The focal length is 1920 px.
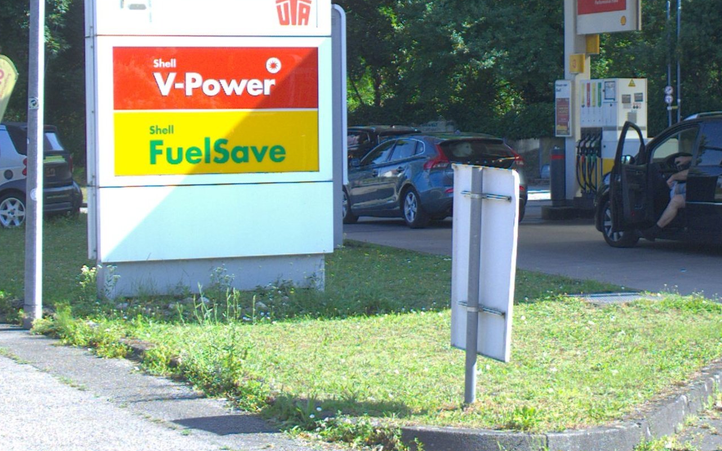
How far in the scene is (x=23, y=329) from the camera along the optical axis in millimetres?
15272

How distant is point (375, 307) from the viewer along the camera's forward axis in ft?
51.3

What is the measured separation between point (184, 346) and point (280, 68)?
12.0 feet

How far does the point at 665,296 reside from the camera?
16.1 meters

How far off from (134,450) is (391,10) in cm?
4013

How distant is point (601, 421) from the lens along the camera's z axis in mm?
10211

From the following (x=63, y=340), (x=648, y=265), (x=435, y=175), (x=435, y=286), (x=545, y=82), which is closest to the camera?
(x=63, y=340)

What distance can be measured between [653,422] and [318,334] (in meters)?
4.06

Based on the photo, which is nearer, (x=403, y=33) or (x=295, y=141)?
(x=295, y=141)

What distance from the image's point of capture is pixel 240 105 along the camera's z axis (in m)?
15.9

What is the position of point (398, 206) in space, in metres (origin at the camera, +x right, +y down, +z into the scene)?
(0.57, -0.29, 29.00)

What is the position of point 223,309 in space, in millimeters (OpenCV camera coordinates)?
(-1102, 669, 15401)

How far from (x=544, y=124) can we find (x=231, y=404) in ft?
120

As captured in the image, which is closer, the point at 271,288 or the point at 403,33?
the point at 271,288

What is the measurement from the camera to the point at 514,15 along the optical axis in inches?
1842

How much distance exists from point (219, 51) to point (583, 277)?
17.7 ft

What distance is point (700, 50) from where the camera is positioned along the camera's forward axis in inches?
1748

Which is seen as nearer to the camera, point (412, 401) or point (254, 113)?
point (412, 401)

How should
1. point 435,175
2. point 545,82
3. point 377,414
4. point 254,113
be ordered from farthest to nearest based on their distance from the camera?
point 545,82
point 435,175
point 254,113
point 377,414

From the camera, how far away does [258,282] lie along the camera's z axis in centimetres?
1605

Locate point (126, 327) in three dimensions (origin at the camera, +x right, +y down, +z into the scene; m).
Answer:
(-1.75, 0.75, 14.34)

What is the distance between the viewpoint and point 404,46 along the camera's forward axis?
48.1 meters

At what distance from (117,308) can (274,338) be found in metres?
1.97
